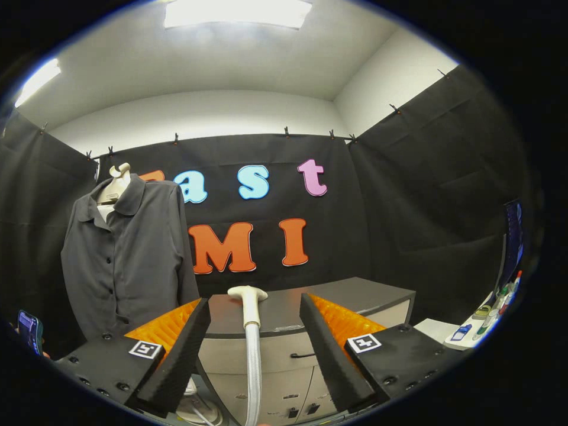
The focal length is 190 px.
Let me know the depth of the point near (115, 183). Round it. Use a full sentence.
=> The z-distance from the camera to the point near (115, 183) is 0.4 m.
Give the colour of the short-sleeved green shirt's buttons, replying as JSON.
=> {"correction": "The hanging shirt is dark grey with long sleeves, not green and short-sleeved", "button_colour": "dark"}
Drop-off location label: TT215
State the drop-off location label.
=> It is TT215.
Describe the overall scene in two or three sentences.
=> A two-fingered gripper with orange inner parts and black-and-white markers reaches toward a white pole with a T-shaped top, in front of a low cabinet with a dark top. A dark grey button-up shirt hangs on the left, and large colourful letters are fixed to black curtains behind. The walls and ceiling above the curtains are pale, with bright lights overhead.
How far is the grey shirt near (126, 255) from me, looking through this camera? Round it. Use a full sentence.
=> The grey shirt near (126, 255) has a depth from the camera of 0.4 m.
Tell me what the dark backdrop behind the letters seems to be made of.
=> It seems to be made of black fabric.
